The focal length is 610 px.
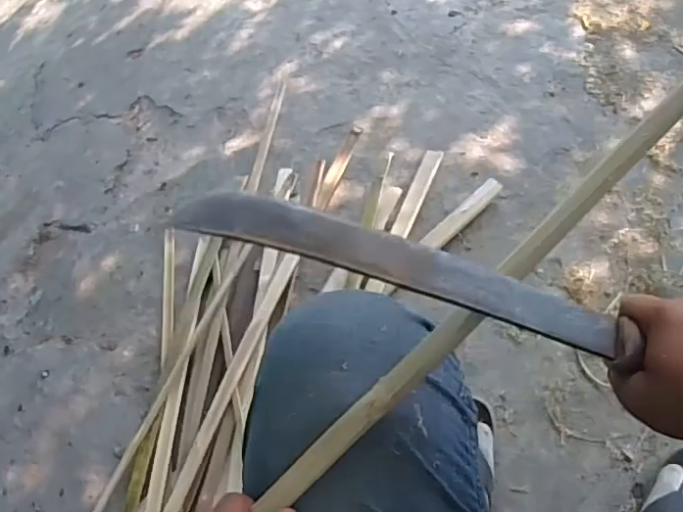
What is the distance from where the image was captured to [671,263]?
82.0 centimetres

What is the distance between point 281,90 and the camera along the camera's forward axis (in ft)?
3.542

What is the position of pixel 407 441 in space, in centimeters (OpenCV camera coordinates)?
(4.5, 12.3, 38.9)

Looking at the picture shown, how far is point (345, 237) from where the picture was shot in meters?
0.357

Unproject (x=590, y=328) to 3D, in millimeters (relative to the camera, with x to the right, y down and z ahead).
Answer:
(158, 42, 360)

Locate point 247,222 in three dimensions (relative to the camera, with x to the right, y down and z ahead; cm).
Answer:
(-5.4, -2.0, 34.8)

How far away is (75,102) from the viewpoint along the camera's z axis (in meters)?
1.226

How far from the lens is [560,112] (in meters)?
0.987

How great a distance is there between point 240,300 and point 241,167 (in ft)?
0.918

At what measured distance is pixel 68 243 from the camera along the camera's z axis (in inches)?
40.29

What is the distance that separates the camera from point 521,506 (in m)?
0.711

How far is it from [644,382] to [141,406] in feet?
2.360

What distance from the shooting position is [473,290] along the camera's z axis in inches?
14.12

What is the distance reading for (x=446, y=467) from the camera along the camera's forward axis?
400 mm
